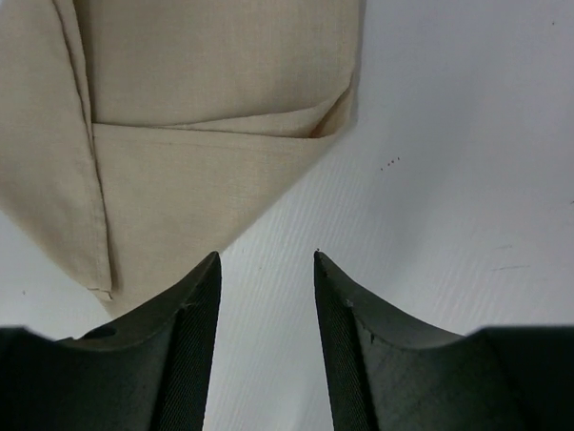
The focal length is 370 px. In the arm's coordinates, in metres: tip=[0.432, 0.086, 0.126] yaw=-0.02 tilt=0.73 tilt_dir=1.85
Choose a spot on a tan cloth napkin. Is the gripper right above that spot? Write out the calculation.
Tan cloth napkin: at (146, 107)
Where the gripper would land: (308, 204)
Error right in the picture ≈ -0.122 m
Error up in the picture ≈ 0.069 m
Picture right, in the arm's axes = (cos(yaw), sin(yaw)) = (cos(-0.02), sin(-0.02)) = (1.000, -0.020)
Picture up, in the arm's axes = (-sin(yaw), cos(yaw)) = (0.020, 1.000)
Move = error right × picture right + error up × picture up = -0.122 × (1.000, -0.020) + 0.069 × (0.020, 1.000) = (-0.121, 0.071) m
New position = tip + move = (0.432, 0.086) + (-0.121, 0.071) = (0.311, 0.157) m
Length of the move = √((-0.121)² + 0.071²) = 0.140 m
Lined up (within 0.02 m)? 0.140 ≥ 0.02, so no
